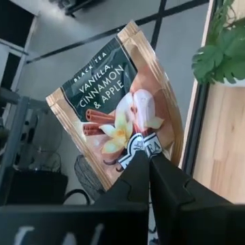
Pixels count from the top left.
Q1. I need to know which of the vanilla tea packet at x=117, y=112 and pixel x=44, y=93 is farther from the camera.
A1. Pixel x=44, y=93, by depth.

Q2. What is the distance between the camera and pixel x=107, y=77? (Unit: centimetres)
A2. Roughly 11.6 cm.

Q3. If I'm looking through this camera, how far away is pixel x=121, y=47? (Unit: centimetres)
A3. Depth: 11.3 cm.

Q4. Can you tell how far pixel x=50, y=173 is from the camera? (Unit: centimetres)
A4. About 224.9 cm from the camera.

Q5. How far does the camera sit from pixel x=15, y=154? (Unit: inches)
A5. Depth: 89.4 in.

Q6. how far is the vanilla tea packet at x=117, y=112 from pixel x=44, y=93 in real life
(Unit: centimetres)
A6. That's roughly 348.4 cm.

